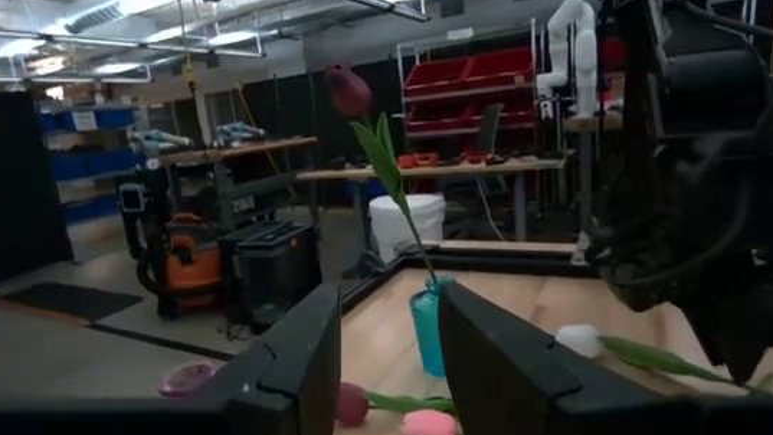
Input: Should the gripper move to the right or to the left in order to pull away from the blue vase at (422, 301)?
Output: Left.
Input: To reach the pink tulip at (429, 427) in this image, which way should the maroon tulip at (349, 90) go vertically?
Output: Down.
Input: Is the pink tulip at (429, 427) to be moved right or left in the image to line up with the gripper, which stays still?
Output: Left.
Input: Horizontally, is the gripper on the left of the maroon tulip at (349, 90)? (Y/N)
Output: N.
